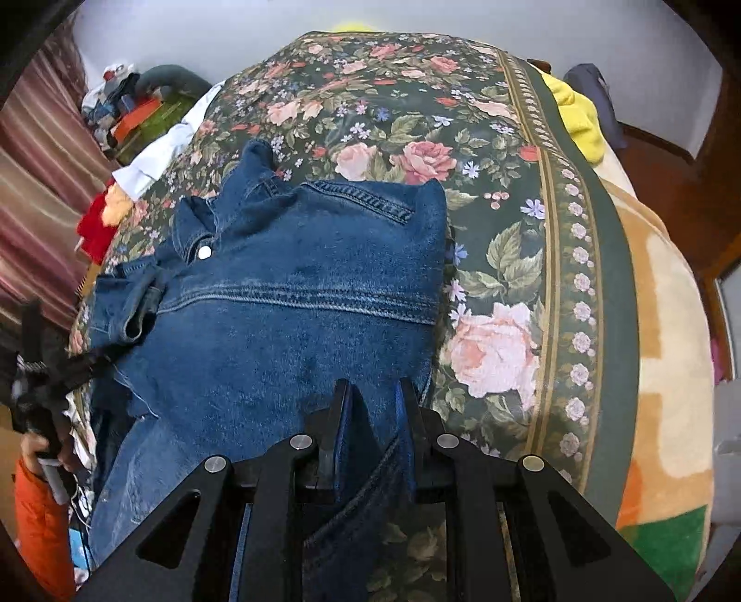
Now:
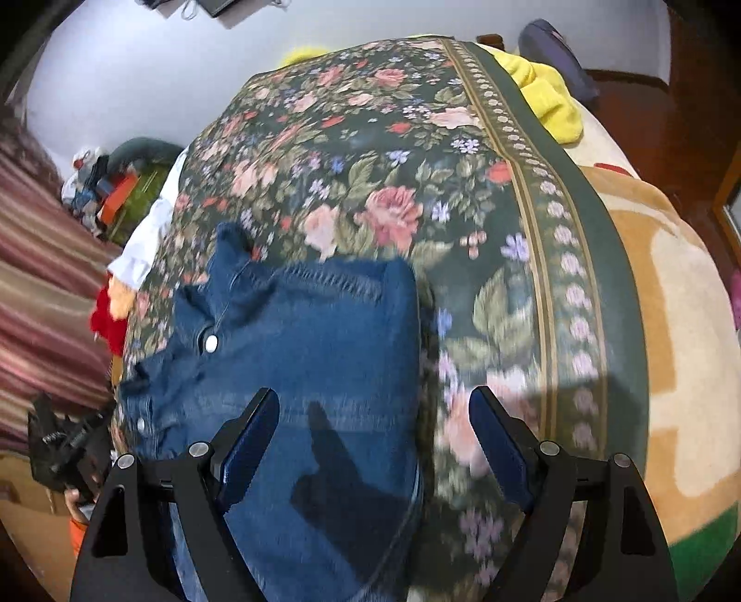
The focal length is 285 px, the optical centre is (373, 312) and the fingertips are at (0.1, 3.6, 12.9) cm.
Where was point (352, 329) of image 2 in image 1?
[374, 238]
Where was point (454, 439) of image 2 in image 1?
[456, 357]
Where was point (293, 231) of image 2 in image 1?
[325, 159]
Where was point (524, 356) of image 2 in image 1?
[530, 295]
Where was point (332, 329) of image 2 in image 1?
[353, 234]
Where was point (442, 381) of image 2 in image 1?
[450, 302]
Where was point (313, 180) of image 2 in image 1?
[356, 122]
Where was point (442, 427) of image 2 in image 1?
[446, 343]
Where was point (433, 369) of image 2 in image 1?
[444, 290]
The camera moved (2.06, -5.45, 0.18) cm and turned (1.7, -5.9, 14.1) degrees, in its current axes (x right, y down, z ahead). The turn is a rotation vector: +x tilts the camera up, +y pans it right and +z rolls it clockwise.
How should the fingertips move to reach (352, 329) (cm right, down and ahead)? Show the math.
Match in image 1: (374, 238)
Lens distortion: small
Corrected for the turn = (374, 238) rotated by (-1.7, 5.9, -14.1) degrees = (386, 245)
Disparity in y = 245 - 329 = -84 px
Pixels from centre = 245 - 312 = -67 px
Depth = (focal length × move down - pixels from centre × move ahead) / disparity = (285 × (-5.45) - (-67) × 0.18) / (-84) = (-1553.25 - (-12.06)) / (-84) = -1541.19 / (-84) = 18.3 cm
Right of the camera = (x - centre x) × depth / focal length = (352 - 373) × 18.3 / 285 = -1.3 cm
Down from the camera = (y - centre y) × depth / focal length = (329 - 312) × 18.3 / 285 = 1.1 cm
From the fingertips = (right, down, depth) - fingertips = (-1.3, 1.1, 18.3) - (0.1, 3.6, 12.9) = (-1.4, -2.5, 5.4) cm
Would closing now pinch that exact spot? no
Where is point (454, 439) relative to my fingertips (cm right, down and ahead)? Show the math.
Match in image 1: (456, 357)
Lens distortion: too large to triangulate
Estimated depth ≈ 14.0 cm
Right of the camera ≈ 4.4 cm
Down from the camera ≈ 6.9 cm
From the fingertips = (right, down, depth) - fingertips = (4.4, 6.9, 14.0) - (0.1, 3.6, 12.9) = (4.3, 3.3, 1.1) cm
Would closing now pinch that exact spot? no
